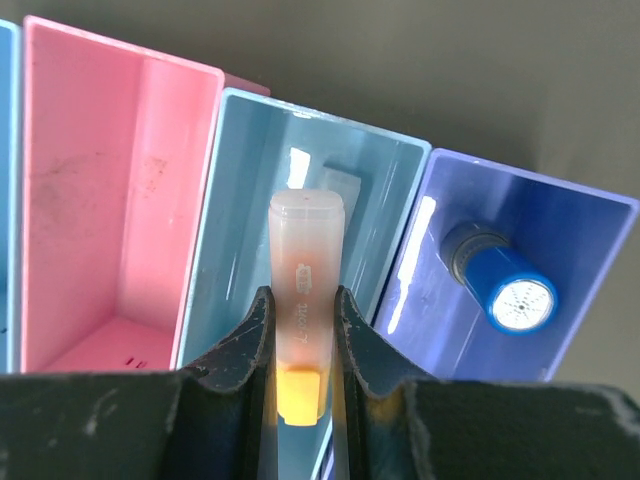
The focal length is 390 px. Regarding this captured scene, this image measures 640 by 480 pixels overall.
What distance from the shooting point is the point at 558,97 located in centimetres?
18.6

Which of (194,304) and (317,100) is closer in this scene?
(194,304)

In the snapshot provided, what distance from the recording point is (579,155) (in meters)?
0.19

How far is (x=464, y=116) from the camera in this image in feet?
0.63

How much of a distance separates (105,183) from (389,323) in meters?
0.17

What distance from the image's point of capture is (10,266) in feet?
0.54

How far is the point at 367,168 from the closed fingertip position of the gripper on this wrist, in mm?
85

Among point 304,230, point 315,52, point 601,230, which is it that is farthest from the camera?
point 315,52

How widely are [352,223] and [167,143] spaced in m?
0.11

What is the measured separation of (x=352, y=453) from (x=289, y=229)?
0.237 feet

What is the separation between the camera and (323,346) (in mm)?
143

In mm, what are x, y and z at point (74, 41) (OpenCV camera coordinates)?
(-95, -78, 150)

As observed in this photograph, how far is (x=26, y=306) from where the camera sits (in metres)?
0.17

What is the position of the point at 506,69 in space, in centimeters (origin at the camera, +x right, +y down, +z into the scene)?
(8.9, -8.3, 18.5)

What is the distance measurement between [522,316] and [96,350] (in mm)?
217

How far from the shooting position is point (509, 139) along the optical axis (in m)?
0.19

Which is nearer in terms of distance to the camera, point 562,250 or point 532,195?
point 562,250

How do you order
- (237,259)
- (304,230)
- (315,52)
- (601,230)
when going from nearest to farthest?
(304,230) < (601,230) < (315,52) < (237,259)

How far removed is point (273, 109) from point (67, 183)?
3.98 inches

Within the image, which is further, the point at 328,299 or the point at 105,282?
the point at 105,282

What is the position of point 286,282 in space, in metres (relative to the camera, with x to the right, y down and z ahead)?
(-0.011, 0.013, 0.130)

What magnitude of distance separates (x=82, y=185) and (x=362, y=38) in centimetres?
15.1

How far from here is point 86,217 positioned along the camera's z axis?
7.64 inches

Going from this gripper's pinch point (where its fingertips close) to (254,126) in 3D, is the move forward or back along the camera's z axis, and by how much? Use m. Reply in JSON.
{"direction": "forward", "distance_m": 0.025}

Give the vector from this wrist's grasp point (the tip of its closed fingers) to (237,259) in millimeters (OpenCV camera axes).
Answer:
(-42, -11, 70)

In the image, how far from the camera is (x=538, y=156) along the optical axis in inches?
7.66

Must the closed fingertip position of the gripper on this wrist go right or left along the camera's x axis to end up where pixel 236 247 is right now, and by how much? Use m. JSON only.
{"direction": "left", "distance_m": 0.041}
